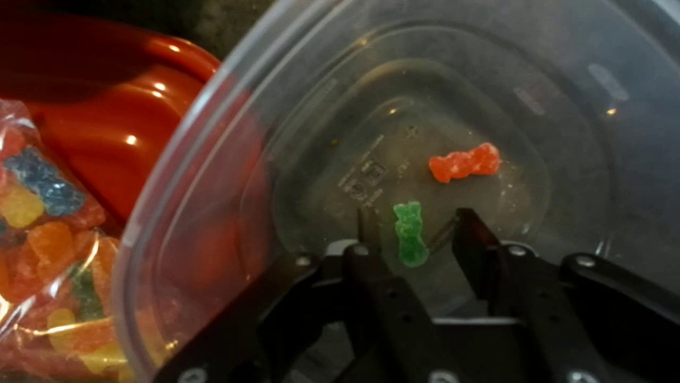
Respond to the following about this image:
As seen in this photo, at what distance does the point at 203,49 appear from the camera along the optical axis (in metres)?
0.152

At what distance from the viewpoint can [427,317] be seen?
0.292 feet

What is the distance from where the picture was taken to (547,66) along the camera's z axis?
0.122 meters

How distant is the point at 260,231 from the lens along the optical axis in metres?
0.170

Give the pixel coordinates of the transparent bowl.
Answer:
(319, 69)

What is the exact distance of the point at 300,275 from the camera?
0.112 meters

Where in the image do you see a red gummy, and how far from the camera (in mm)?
(465, 161), 166 mm

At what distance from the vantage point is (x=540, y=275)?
108 millimetres

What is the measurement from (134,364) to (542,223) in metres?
0.168

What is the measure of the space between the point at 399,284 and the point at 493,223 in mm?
97

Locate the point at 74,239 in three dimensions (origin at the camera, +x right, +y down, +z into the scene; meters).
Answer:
(-0.103, 0.018, 0.150)

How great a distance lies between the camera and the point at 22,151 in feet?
0.471

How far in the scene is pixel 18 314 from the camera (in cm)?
14.5

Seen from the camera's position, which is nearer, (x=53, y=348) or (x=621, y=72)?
(x=621, y=72)

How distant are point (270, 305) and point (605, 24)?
0.104 meters

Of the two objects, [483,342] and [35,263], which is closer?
[483,342]

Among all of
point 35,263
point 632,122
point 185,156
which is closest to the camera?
point 185,156

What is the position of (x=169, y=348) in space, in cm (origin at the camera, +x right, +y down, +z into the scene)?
(-4.7, 4.2, 10.5)

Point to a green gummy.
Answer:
(410,234)

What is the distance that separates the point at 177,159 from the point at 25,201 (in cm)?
9.6
